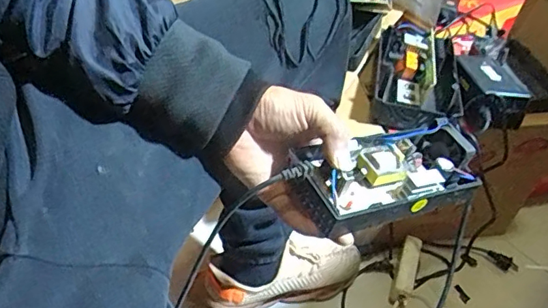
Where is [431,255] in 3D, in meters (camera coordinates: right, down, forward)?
(0.290, 0.187, 0.949)

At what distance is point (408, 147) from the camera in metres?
0.493

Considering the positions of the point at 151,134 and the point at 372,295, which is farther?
the point at 372,295

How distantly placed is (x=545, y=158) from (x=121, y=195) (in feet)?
2.444

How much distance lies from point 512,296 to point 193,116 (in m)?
0.881

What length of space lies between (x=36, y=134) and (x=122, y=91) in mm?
71

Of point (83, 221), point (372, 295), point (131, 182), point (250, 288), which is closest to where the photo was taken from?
point (83, 221)

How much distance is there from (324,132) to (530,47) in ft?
2.064

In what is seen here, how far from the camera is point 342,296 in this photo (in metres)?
0.877

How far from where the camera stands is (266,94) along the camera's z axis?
0.428 metres

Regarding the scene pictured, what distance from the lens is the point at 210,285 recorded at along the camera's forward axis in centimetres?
77.7

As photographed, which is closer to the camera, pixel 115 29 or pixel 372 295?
pixel 115 29

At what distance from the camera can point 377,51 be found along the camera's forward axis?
86.0 cm

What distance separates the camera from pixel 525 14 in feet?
2.865

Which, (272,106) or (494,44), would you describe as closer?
(272,106)

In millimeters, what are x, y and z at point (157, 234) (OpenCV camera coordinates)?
(-90, 62, 397)

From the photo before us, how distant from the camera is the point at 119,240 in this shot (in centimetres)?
37.7

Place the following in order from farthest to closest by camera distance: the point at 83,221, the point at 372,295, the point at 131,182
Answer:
the point at 372,295 → the point at 131,182 → the point at 83,221

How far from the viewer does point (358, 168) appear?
461 mm

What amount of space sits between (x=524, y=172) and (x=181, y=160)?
674 millimetres

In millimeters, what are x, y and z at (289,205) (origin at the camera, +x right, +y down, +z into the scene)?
(14, 44, 446)

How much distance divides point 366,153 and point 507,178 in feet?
1.684

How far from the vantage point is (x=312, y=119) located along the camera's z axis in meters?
0.426
